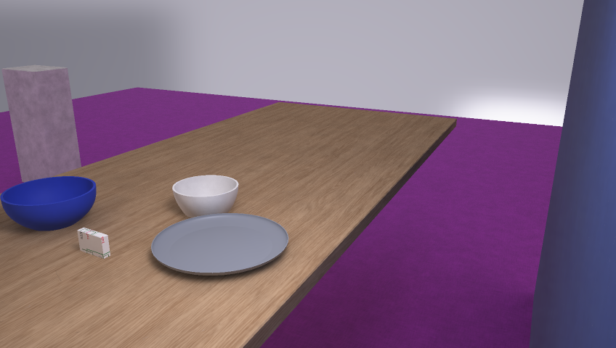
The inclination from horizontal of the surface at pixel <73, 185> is 80 degrees.
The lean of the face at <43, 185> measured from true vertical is 7 degrees.
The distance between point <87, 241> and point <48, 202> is 231 mm.
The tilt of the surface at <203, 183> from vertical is 14 degrees.
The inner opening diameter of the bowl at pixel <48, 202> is 146 mm.
